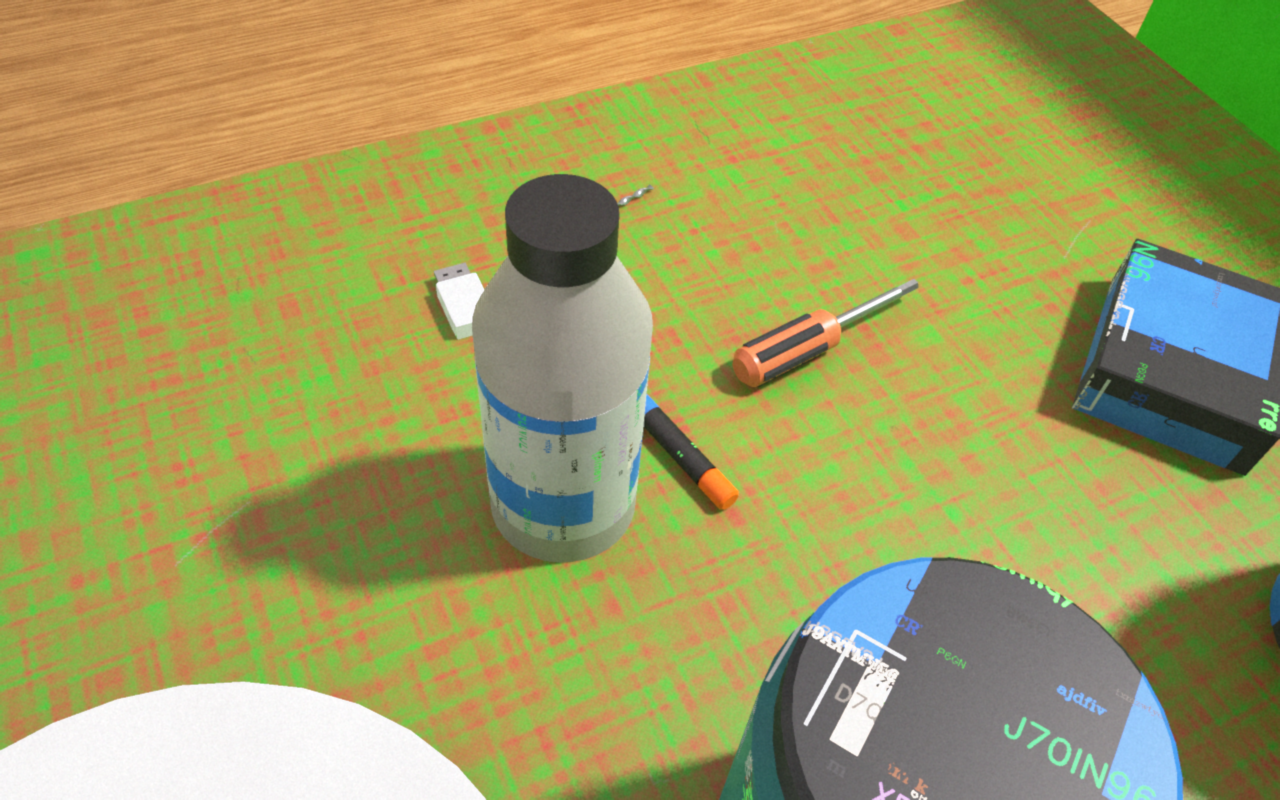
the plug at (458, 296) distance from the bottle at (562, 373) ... 156 millimeters
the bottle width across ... 50 millimeters
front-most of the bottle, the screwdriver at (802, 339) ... the bottle
